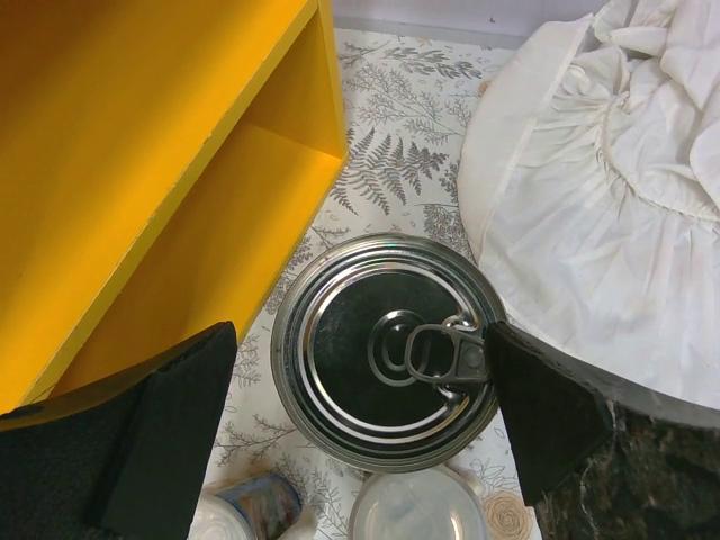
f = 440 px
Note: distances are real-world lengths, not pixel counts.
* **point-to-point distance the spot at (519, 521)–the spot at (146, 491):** 32.0 centimetres
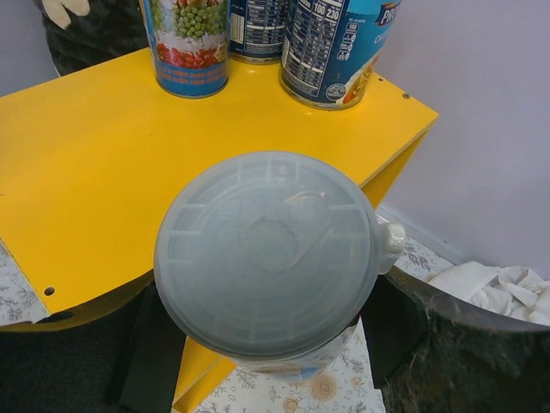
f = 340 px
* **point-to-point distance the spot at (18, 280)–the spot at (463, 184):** 73.5 centimetres
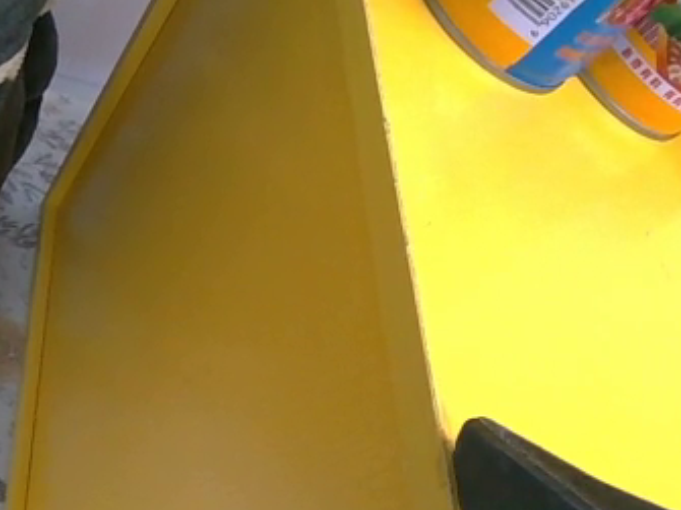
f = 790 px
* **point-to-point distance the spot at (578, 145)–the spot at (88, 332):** 24.7 centimetres
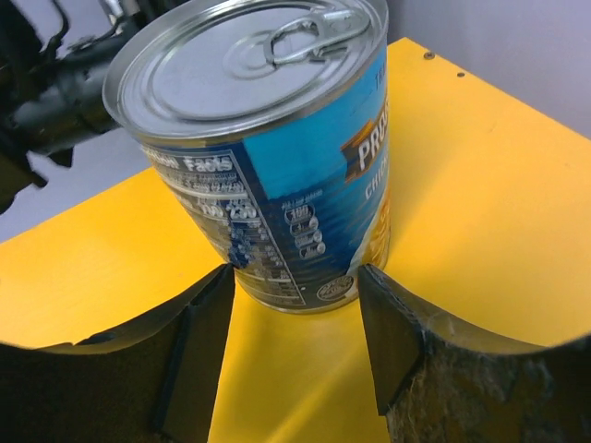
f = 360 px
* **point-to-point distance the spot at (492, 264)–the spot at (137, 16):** 23.3 centimetres
